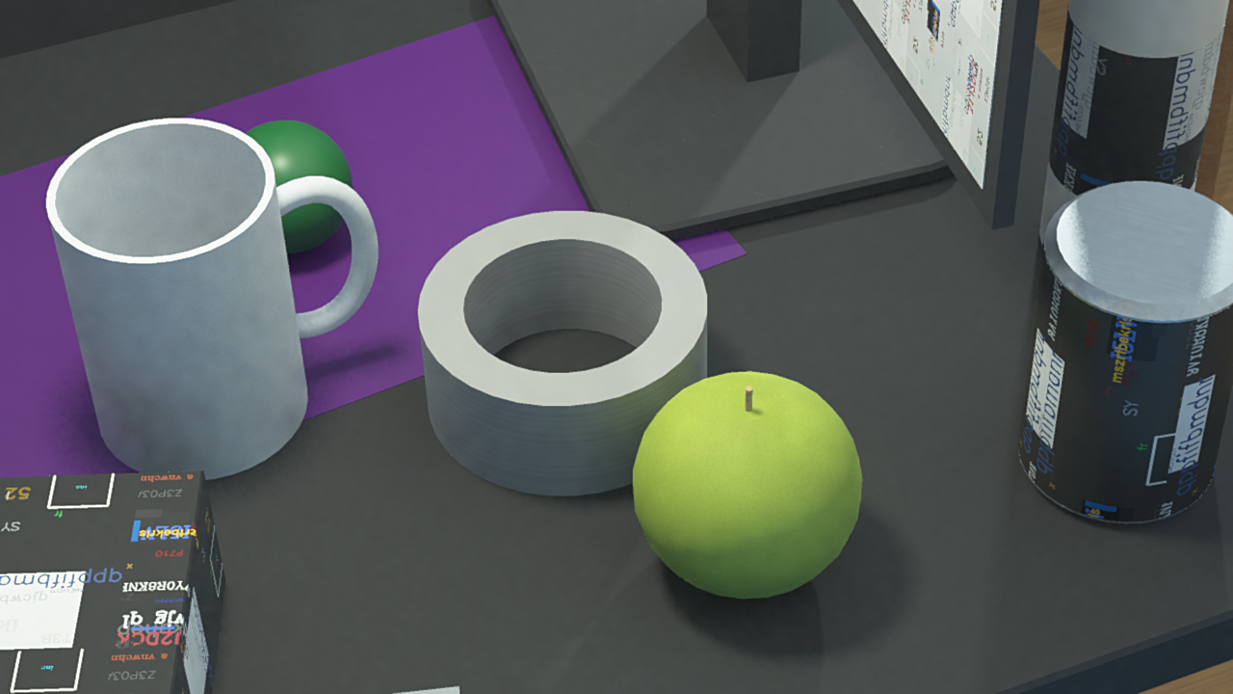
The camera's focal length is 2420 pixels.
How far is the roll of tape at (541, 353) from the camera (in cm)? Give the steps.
Physical span ~ 10.7 cm
Edge pixels: (422, 353), (706, 353)
Span in pixels = 706 - 422 = 284 px
Depth = focal length * physical span / span in pixels = 2420 * 10.7 / 284 = 91.2 cm
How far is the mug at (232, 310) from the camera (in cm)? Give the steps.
Physical span ~ 13.3 cm
Edge pixels: (187, 119), (268, 457)
Span in pixels = sqrt((268 - 187)**2 + (457 - 119)**2) = 348 px
Depth = focal length * physical span / span in pixels = 2420 * 13.3 / 348 = 92.5 cm
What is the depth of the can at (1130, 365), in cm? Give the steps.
Physical span ~ 12.6 cm
Edge pixels: (1110, 522), (1154, 183)
Span in pixels = sqrt((1154 - 1110)**2 + (522 - 183)**2) = 342 px
Depth = focal length * physical span / span in pixels = 2420 * 12.6 / 342 = 89.2 cm
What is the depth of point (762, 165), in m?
1.043
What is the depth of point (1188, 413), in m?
0.860
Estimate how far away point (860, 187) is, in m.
1.034
